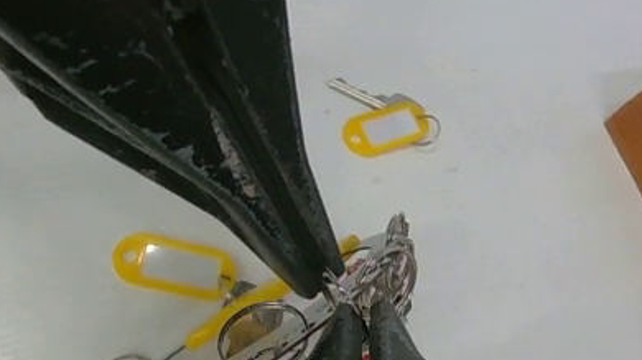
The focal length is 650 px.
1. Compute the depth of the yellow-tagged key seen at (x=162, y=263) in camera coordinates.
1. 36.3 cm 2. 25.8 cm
2
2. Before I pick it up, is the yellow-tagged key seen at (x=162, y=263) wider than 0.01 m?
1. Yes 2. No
1
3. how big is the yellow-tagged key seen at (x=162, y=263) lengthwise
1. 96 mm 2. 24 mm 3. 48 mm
3
